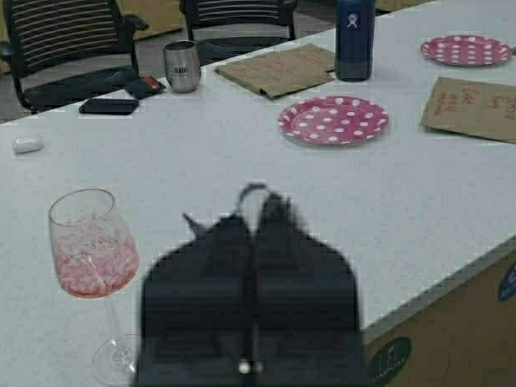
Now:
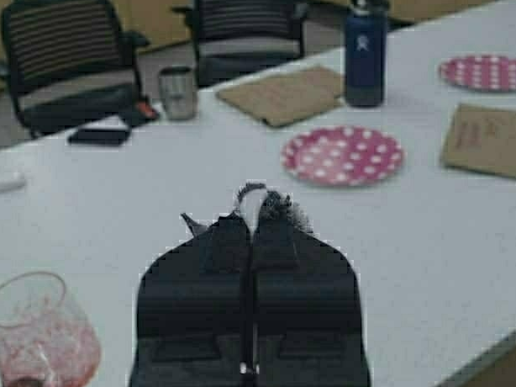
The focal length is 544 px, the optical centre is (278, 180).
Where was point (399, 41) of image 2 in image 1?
[385, 23]
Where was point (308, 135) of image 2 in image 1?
[302, 104]
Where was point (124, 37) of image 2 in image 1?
[123, 22]
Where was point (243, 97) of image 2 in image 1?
[242, 71]
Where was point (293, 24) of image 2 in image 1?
[285, 11]
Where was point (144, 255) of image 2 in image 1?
[159, 203]
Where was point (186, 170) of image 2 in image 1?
[192, 134]
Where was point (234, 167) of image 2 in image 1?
[236, 132]
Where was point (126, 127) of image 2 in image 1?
[133, 99]
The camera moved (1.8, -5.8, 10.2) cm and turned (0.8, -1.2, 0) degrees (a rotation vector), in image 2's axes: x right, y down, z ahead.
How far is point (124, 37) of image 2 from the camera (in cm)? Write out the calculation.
Match in image 1: (123, 22)
Lens distortion: small
Without the rotation = (123, 22) rotated by (-0.8, 1.2, 0) degrees = (136, 31)
Parallax in x = 136 - 124 = 12 px
Pixels from centre = 136 - 278 = -142 px
Depth = (focal length · move right - pixels from centre · move ahead) / parallax = (544 · 1.8 - (-142) · 10.2) / 12 = (979.2 - (-1448.4)) / 12 = 2427.6 / 12 = 202.3 cm
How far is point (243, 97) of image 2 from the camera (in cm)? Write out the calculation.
Match in image 1: (242, 71)
Lens distortion: small
Without the rotation = (242, 71) rotated by (-0.8, 1.2, 0) degrees = (254, 79)
Parallax in y = 79 - 97 = -18 px
Pixels from centre = 79 - 180 = -101 px
Depth = (focal length · move down - pixels from centre · move ahead) / parallax = (544 · (-5.8) - (-101) · 10.2) / (-18) = (-3155.2 - (-1030.2)) / (-18) = -2125 / (-18) = 118.1 cm
